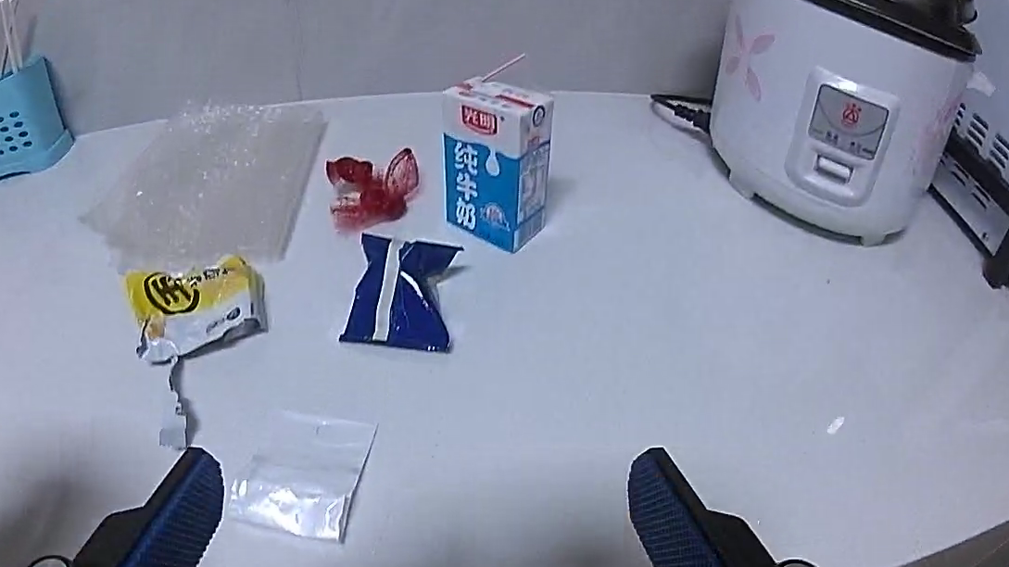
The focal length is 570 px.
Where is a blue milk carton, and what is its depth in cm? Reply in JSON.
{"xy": [497, 127], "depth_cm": 34.9}
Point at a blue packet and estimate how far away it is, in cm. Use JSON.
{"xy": [394, 310], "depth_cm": 34.5}
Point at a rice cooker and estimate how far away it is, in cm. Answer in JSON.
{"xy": [846, 56], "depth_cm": 29.3}
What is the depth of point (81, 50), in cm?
55.2
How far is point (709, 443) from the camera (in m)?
0.283
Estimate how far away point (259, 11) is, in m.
0.540
